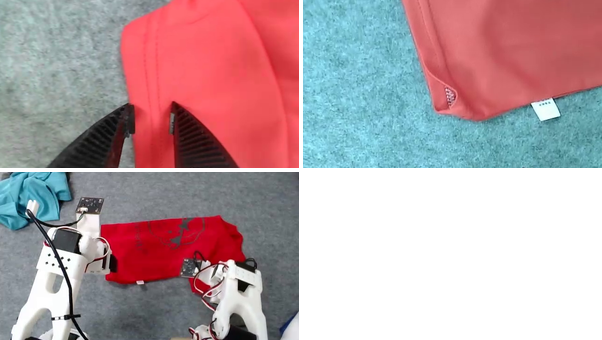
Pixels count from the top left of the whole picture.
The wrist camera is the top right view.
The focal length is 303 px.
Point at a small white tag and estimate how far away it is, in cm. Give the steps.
Pixel: (545, 110)
Edge pixels: (535, 112), (557, 107)
Apparent size = √((557 − 535)² + (112 − 107)²) = 23 px
Physical size ≈ 1.6 cm
Distance = focal length × physical size / apparent size = 303 × 1.6 / 23 = 21.1 cm
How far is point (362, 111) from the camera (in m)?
0.221
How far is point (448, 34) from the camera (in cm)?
20.3
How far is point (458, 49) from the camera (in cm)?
20.6
